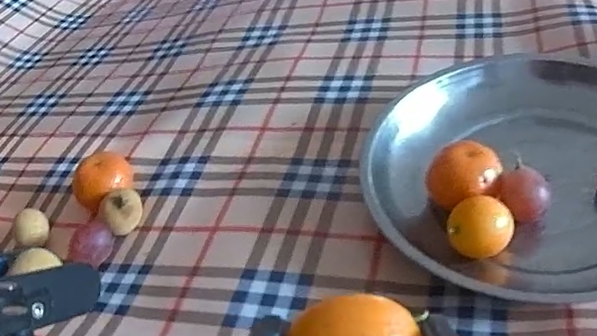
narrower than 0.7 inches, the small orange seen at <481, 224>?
no
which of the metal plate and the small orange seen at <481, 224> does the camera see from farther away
the metal plate
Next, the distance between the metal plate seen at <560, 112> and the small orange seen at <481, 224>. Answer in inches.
5.5 inches
